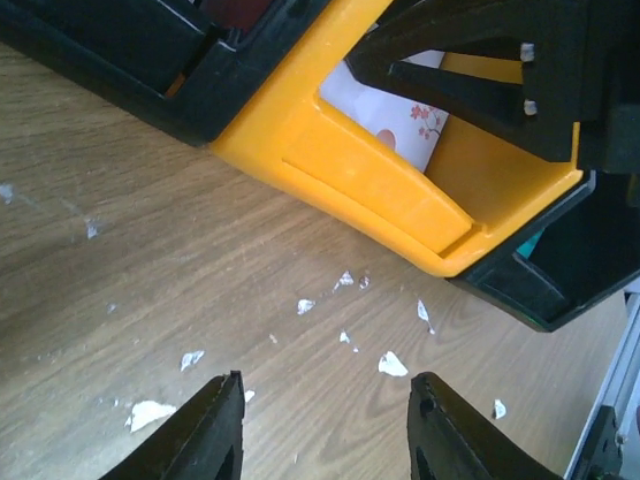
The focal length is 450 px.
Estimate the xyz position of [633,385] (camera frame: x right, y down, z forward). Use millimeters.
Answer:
(368, 170, 522)

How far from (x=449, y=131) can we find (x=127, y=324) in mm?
155

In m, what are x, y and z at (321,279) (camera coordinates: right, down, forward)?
(0.001, 0.016, 0.180)

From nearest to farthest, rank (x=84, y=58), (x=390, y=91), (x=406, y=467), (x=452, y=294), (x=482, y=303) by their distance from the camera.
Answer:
(x=84, y=58)
(x=390, y=91)
(x=406, y=467)
(x=452, y=294)
(x=482, y=303)

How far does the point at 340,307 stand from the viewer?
0.613 ft

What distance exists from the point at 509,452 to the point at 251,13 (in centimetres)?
9.6

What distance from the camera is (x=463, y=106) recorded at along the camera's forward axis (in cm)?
15.3

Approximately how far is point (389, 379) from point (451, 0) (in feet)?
0.509

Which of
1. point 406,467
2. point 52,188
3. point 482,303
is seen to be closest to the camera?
point 52,188

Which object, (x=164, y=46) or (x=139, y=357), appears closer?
(x=164, y=46)

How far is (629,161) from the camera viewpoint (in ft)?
0.392

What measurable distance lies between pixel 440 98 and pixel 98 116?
0.357ft

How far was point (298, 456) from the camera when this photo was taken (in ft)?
0.551

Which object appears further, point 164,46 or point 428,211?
point 428,211

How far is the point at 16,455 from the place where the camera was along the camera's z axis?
10.7 centimetres

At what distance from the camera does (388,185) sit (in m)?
0.145

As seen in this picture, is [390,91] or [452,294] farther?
[452,294]

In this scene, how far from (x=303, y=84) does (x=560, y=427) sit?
37.4 centimetres

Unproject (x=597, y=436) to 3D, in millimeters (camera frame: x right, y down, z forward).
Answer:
(252, 179, 404)

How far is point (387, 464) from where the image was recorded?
205 millimetres

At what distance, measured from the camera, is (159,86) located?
10.0cm

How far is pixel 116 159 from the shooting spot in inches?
4.97

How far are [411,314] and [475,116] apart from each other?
105mm
